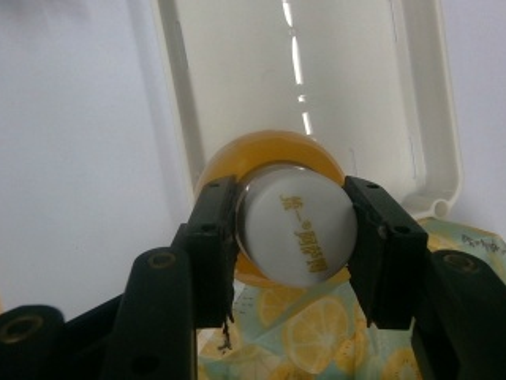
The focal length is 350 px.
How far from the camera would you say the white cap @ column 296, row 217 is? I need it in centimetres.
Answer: About 8.9 centimetres
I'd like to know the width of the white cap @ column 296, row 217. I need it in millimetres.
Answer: About 32 millimetres
